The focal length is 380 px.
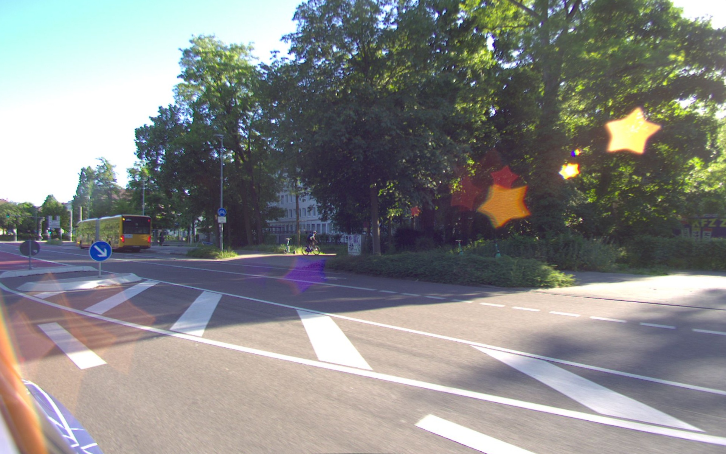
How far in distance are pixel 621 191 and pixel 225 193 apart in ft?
92.2

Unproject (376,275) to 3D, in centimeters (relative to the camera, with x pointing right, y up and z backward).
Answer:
(70, -182, -1419)

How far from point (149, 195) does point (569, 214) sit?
257 feet

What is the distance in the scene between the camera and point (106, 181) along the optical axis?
77578 millimetres

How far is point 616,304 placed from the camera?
849 cm

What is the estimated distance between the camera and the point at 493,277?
1147 centimetres

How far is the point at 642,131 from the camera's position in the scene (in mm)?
18175

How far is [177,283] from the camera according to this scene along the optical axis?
11223mm

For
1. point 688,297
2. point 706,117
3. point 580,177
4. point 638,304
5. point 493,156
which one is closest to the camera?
point 638,304

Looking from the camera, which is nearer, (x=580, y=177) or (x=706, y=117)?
(x=706, y=117)

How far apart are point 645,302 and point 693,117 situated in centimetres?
1334

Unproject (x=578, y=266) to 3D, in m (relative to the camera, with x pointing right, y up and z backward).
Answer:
(8.66, -1.53, -14.75)

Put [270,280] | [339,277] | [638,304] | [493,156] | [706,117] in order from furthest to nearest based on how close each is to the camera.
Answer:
[493,156]
[706,117]
[339,277]
[270,280]
[638,304]

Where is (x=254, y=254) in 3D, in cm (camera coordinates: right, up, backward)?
(-846, -225, -3110)

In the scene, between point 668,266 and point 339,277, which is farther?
point 668,266

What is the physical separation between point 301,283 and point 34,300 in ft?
21.3

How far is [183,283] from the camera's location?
37.2ft

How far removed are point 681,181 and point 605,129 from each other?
12.8ft

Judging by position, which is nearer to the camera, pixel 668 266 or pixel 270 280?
pixel 270 280

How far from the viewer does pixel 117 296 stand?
8.87 m

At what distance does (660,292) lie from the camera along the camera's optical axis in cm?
1031

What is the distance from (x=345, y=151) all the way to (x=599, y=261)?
10.7 m

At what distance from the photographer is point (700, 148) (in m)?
16.2
